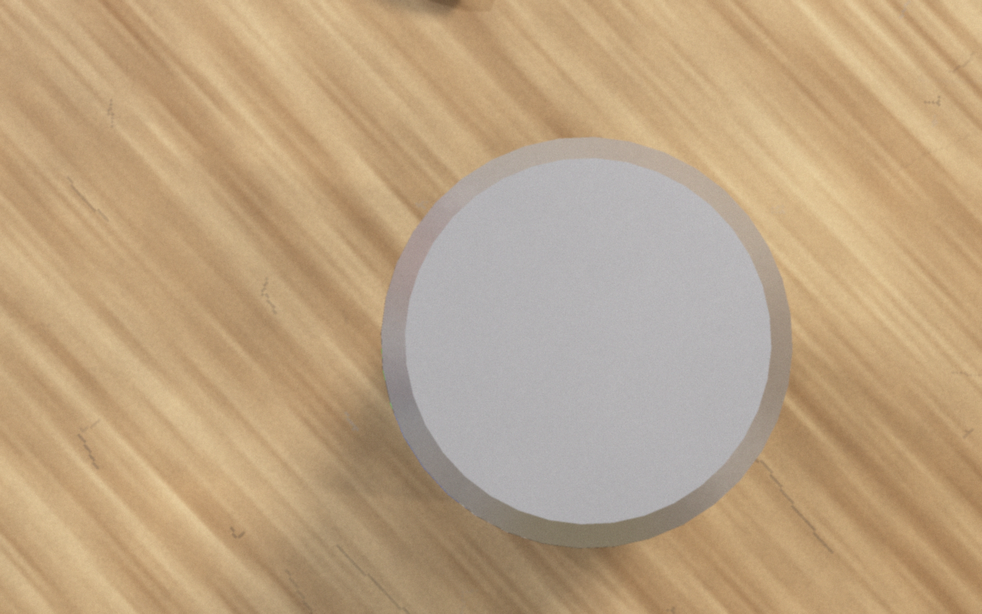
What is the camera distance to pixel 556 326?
292 millimetres

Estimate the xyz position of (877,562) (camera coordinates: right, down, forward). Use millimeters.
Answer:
(86, 57, 411)

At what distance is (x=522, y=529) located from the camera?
0.293 metres

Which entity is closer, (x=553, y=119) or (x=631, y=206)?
(x=631, y=206)

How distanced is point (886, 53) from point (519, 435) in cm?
17.1

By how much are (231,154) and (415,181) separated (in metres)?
0.042

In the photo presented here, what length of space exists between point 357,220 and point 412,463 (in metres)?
0.056

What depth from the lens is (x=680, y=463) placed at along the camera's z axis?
291 mm

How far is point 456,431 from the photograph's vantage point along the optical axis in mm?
291

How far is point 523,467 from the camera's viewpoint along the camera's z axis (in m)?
0.291

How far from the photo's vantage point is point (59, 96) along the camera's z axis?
0.418 metres

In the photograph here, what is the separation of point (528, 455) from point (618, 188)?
0.147 feet

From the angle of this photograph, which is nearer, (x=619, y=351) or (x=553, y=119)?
(x=619, y=351)

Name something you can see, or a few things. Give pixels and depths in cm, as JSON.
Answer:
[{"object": "can", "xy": [586, 342], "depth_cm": 29.2}]

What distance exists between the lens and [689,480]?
291 millimetres

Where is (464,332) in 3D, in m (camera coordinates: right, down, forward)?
(-0.004, 0.004, 0.292)

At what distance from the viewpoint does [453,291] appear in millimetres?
292
